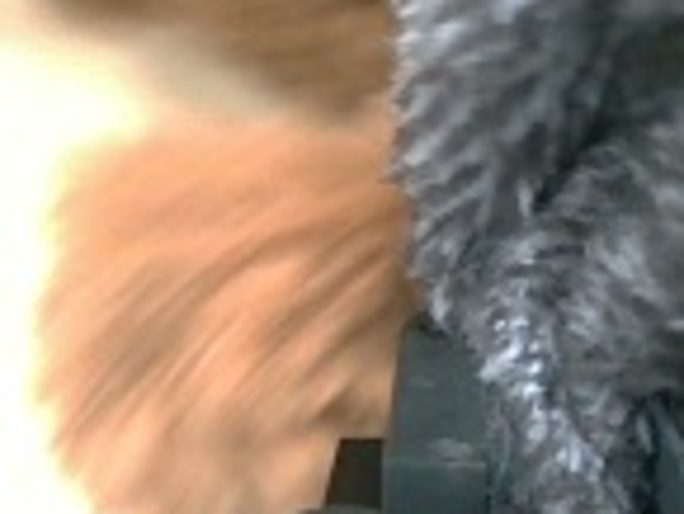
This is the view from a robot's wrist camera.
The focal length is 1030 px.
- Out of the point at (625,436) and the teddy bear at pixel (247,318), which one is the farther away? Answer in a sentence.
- I think the teddy bear at pixel (247,318).
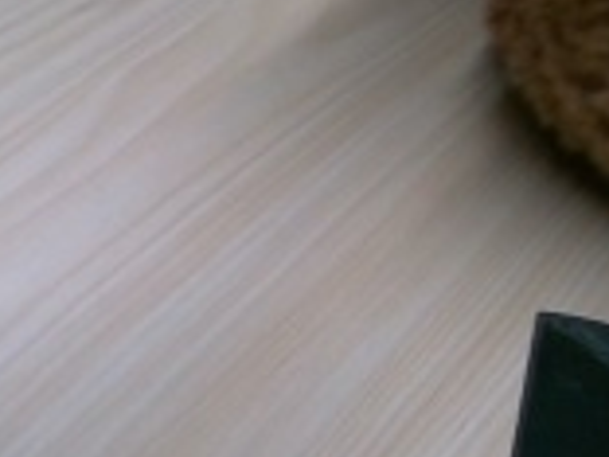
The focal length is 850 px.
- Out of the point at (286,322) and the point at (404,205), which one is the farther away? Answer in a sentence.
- I think the point at (404,205).
